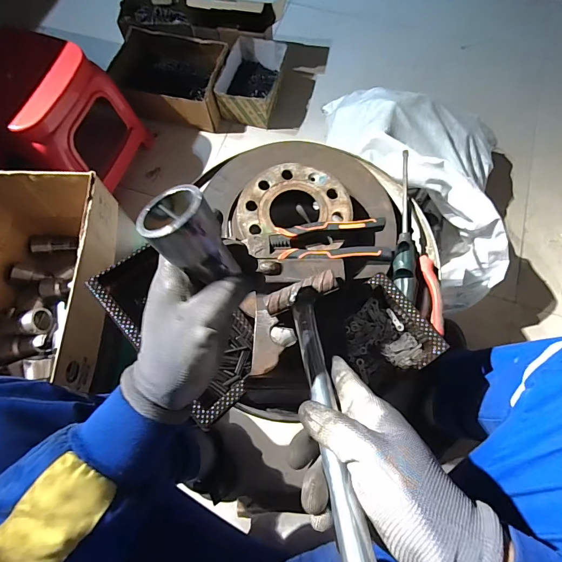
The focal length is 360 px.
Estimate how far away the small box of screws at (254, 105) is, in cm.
98.0
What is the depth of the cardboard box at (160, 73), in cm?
93.2
